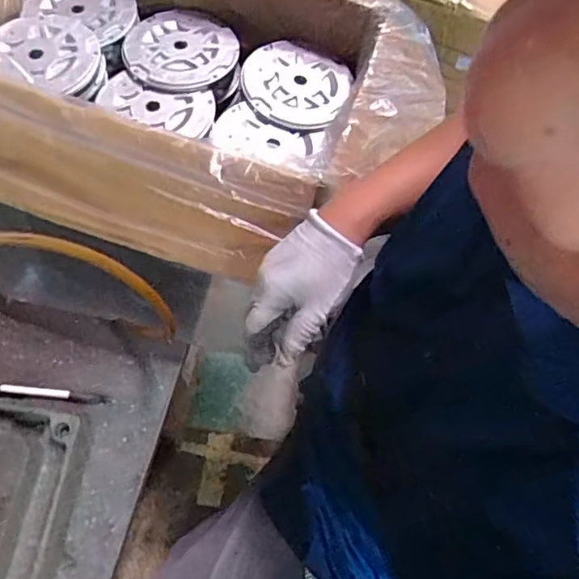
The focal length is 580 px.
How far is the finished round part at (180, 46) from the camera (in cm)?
70.5
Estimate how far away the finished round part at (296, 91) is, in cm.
69.1
